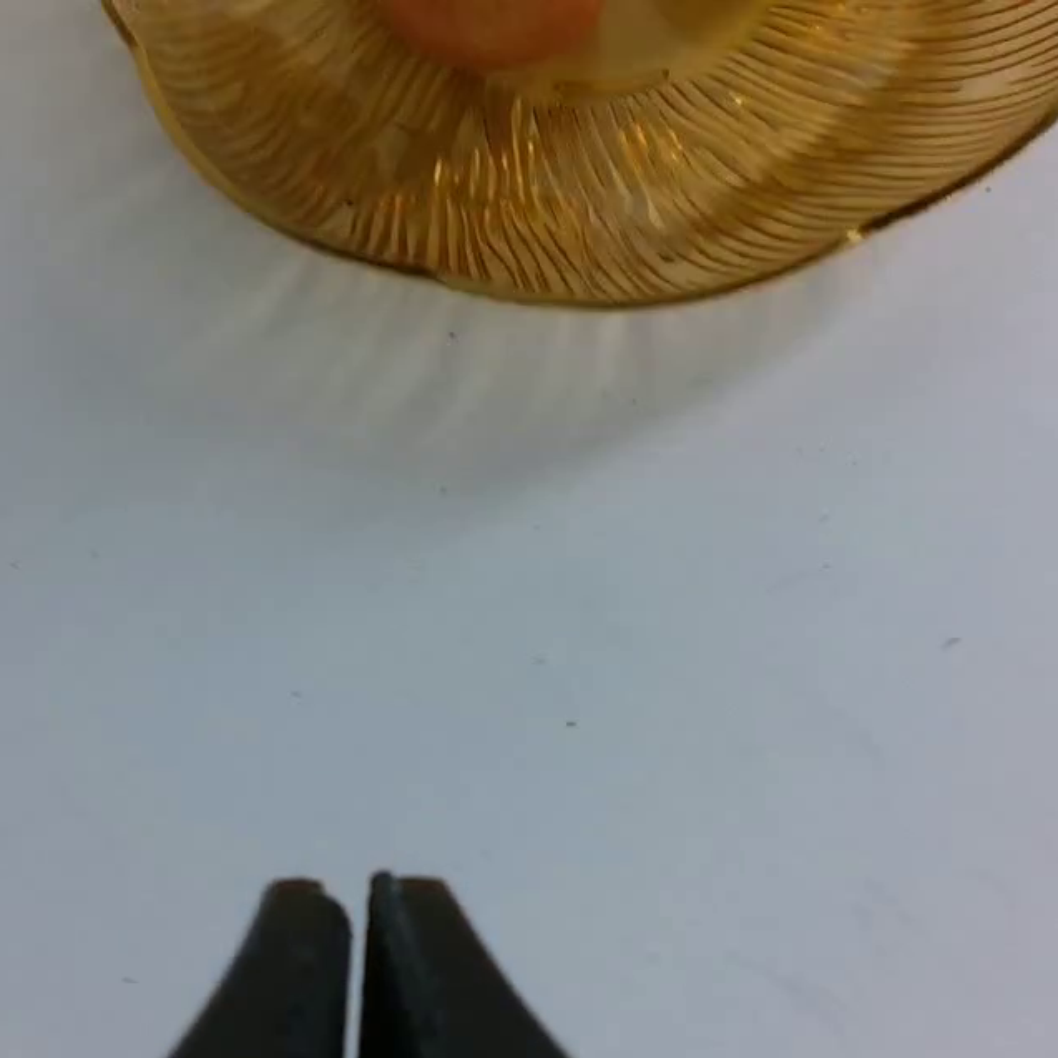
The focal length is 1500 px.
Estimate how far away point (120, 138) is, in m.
0.389
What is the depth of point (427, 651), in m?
0.358
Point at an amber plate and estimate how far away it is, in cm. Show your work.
Position in the image: (628, 235)
Edges: (180, 154), (1013, 154)
Size in the image = 1013 - 180 = 833 px
Physical size ~ 18.6 cm
Distance from the camera = focal length * physical size / size in the image = 1500 * 18.6 / 833 = 33.5 cm
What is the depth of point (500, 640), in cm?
35.7
